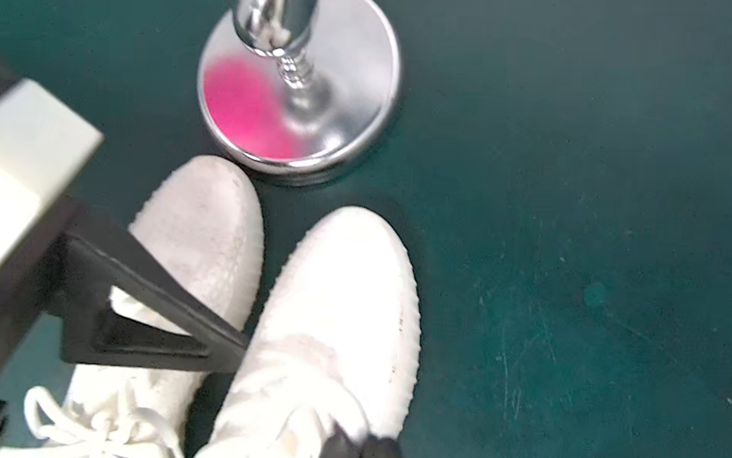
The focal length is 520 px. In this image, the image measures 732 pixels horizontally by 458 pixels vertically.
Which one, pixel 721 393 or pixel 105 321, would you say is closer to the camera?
pixel 105 321

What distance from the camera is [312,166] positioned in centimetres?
34.4

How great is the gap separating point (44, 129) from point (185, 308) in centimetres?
9.9

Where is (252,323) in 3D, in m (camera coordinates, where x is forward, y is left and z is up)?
(0.335, 0.072, -0.054)

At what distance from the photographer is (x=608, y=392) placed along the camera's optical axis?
0.318m

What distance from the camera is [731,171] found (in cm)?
34.6

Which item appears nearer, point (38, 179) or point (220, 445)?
point (38, 179)

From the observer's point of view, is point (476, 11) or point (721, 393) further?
point (476, 11)

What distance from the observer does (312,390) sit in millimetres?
272

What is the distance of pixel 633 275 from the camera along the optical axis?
1.095ft

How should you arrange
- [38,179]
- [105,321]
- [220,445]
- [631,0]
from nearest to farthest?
1. [38,179]
2. [105,321]
3. [220,445]
4. [631,0]

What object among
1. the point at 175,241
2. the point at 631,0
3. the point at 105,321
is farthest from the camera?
the point at 631,0

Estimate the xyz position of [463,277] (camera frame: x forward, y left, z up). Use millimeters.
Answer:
(338, -61, -27)

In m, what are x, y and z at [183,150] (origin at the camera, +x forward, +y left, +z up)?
(0.372, 0.133, 0.055)

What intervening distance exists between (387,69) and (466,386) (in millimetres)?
196

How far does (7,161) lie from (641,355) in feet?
1.083

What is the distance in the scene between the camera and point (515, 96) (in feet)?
1.205

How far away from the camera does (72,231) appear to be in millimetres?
180

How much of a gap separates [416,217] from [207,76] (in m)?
0.174

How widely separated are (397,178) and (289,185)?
0.074 metres

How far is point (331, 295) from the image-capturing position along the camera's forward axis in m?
0.300

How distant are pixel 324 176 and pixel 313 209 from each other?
0.022 m

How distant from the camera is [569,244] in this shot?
340mm
